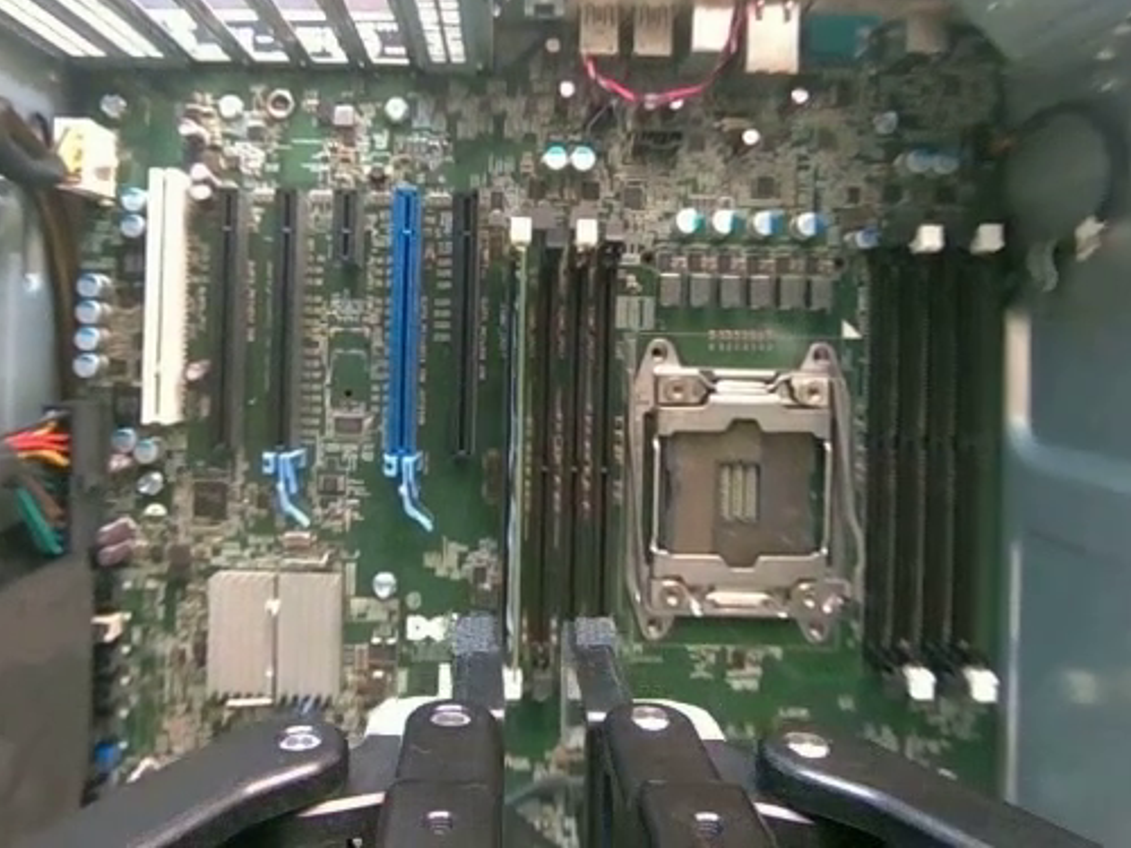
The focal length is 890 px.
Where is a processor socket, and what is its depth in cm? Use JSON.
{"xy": [743, 530], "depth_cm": 30.6}
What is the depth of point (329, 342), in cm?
31.3
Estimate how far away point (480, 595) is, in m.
0.31
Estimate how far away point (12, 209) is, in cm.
27.9
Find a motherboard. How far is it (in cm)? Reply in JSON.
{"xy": [501, 344], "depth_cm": 31.2}
